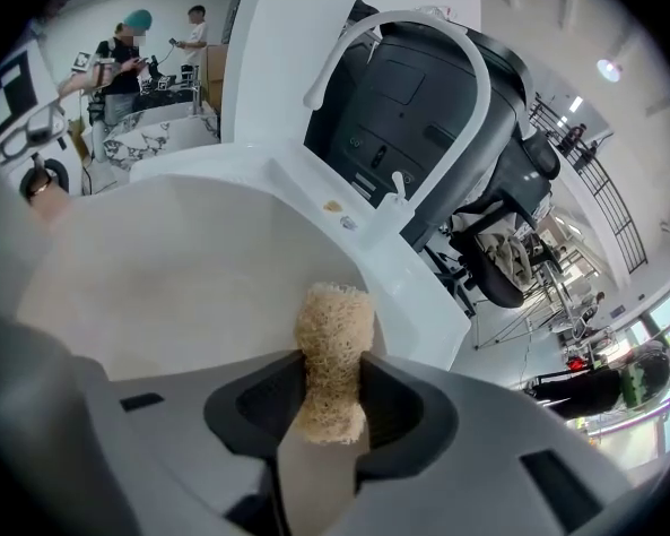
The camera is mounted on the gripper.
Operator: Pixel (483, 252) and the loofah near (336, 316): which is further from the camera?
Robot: pixel (483, 252)
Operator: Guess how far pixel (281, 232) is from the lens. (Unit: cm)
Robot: 17.5 centimeters
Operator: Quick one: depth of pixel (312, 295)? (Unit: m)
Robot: 0.109 meters
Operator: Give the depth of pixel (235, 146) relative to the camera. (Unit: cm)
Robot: 36.1 centimeters
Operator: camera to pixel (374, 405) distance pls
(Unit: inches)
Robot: 3.1 inches
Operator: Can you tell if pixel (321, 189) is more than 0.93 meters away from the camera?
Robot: nope
